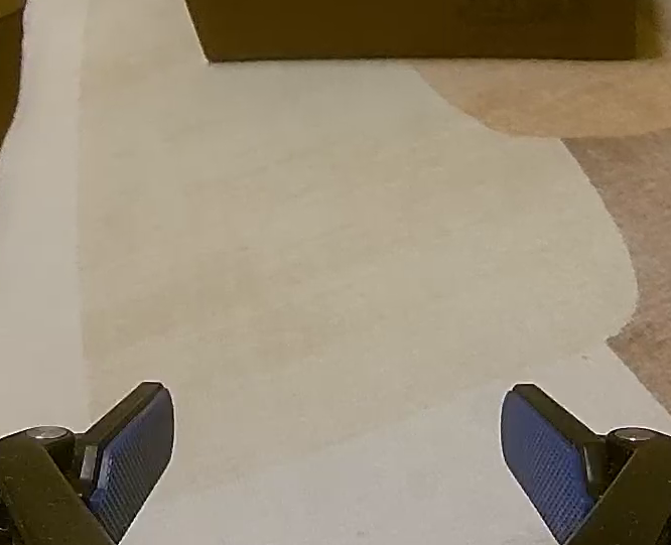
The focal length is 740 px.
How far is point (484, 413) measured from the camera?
13.42 inches

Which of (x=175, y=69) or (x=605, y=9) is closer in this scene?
(x=605, y=9)

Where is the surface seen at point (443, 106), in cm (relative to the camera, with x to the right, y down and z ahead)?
(7.4, -11.2, 49.9)

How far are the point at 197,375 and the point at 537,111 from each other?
0.897 feet

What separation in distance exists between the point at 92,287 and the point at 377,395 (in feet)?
0.657

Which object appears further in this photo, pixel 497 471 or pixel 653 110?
pixel 653 110

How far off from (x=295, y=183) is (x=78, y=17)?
1.343 ft

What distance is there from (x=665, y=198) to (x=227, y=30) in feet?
1.163

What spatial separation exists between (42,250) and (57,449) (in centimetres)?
42.7

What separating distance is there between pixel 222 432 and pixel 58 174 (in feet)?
0.924

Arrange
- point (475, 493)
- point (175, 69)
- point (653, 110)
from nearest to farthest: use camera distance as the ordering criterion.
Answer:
point (475, 493), point (653, 110), point (175, 69)

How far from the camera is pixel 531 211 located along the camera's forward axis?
42.0cm

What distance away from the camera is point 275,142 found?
51.0 cm

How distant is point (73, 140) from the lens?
0.572 metres

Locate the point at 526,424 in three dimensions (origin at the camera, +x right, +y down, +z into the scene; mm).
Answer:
(32, 26, 123)

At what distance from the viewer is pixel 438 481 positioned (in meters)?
0.323

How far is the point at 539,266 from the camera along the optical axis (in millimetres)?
392

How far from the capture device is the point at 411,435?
34.3 centimetres

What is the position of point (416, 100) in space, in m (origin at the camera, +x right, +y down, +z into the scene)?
(0.056, -0.118, 0.508)

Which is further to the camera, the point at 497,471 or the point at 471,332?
the point at 471,332

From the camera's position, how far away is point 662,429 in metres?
0.309

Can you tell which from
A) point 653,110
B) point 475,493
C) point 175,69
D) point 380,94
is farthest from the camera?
point 175,69

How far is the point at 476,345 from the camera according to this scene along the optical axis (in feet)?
1.206
